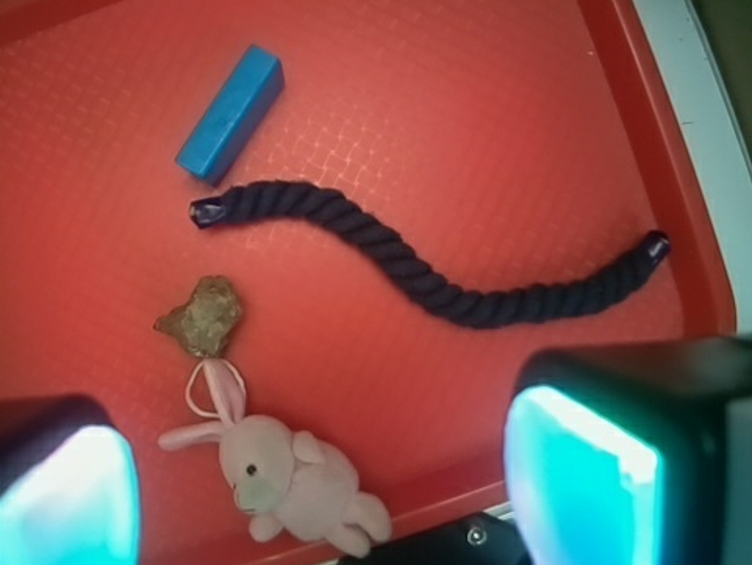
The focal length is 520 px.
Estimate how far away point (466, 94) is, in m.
0.249
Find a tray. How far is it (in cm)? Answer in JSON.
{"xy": [41, 2], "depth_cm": 24.1}
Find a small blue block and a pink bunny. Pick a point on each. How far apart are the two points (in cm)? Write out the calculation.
Small blue block: pixel (230, 116), depth ≈ 22.2 cm
Pink bunny: pixel (282, 476), depth ≈ 21.7 cm
Offset in the image plane ≈ 15.5 cm
Depth offset = 22.2 - 21.7 = 0.5 cm
Straight-line distance = √(offset in the image plane² + depth offset²) = √(15.5² + 0.5²) = 15.5 cm
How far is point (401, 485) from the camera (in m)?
0.244
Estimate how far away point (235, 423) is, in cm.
22.9
